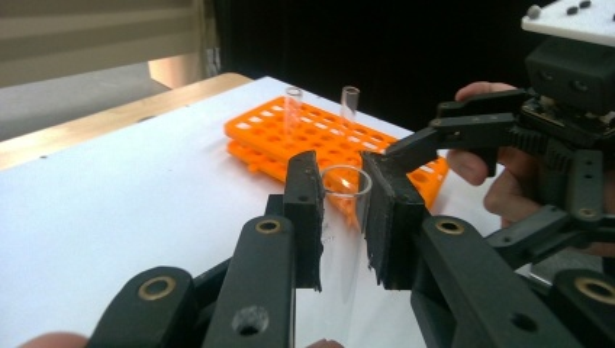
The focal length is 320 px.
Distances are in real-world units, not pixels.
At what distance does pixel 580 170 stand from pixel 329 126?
267 millimetres

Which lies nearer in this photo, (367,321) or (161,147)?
(367,321)

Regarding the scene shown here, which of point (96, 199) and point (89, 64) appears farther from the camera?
point (89, 64)

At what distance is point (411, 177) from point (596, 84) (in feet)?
0.618

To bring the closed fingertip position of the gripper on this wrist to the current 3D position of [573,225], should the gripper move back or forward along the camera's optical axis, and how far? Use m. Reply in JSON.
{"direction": "forward", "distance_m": 0.034}

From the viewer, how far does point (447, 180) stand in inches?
16.03

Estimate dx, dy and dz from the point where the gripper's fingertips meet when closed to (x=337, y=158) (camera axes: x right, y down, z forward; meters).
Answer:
(0.022, -0.018, 0.225)

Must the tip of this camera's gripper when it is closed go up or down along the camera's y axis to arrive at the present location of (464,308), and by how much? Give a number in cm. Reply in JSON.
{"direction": "down", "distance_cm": 2.1}

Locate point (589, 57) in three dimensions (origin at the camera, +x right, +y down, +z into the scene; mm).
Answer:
(132, -55, 147)

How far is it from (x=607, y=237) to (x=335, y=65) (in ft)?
3.831

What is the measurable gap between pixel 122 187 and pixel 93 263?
0.098 metres

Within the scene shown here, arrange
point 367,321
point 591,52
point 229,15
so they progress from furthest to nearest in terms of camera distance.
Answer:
1. point 229,15
2. point 367,321
3. point 591,52

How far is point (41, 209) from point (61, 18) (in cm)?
133.7

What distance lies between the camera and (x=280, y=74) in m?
1.434

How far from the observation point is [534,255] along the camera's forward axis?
0.473 ft

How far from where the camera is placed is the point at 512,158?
0.218m

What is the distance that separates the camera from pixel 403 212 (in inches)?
3.09

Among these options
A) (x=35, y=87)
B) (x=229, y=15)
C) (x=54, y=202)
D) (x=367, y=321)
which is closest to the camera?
(x=367, y=321)

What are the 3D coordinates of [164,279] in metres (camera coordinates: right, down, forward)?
(-0.028, 0.020, 0.061)

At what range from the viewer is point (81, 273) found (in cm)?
25.2

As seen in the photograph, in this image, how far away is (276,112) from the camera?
16.08 inches

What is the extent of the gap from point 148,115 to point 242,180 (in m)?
0.242

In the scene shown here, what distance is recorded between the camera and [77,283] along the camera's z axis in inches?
9.61

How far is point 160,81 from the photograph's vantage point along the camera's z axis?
2.099m

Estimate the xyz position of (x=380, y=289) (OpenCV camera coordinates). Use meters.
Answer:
(0.064, 0.099, 0.271)

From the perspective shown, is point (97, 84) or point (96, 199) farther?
point (97, 84)

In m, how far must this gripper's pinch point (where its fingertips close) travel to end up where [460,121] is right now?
0.136
